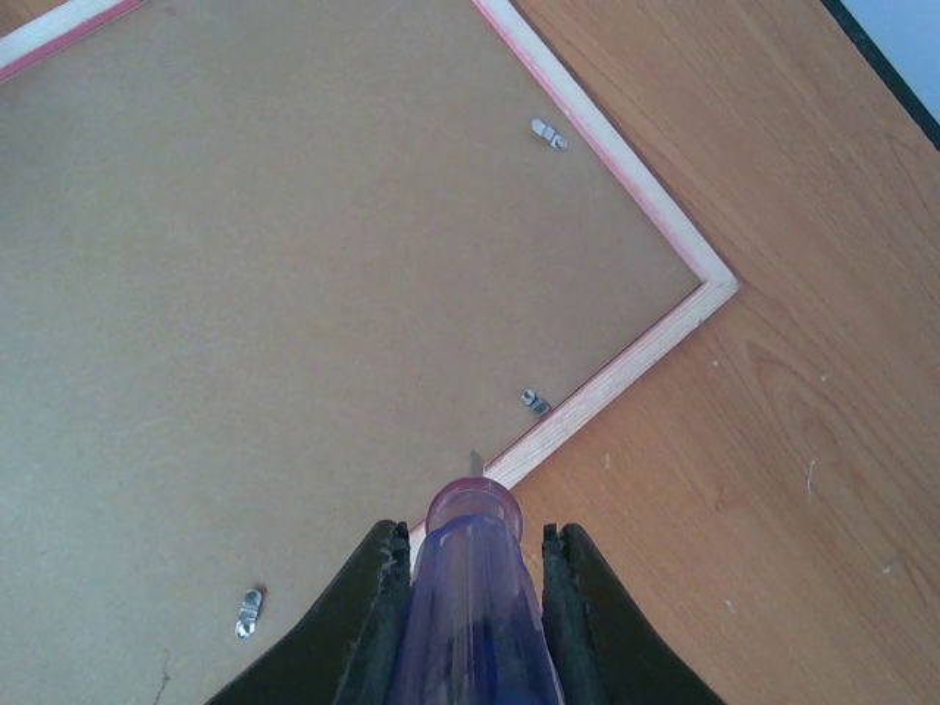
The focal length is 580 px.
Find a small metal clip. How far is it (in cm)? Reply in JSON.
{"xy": [253, 598], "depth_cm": 27.1}
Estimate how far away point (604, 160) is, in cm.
33.0
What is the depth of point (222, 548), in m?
0.272
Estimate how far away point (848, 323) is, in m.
0.344
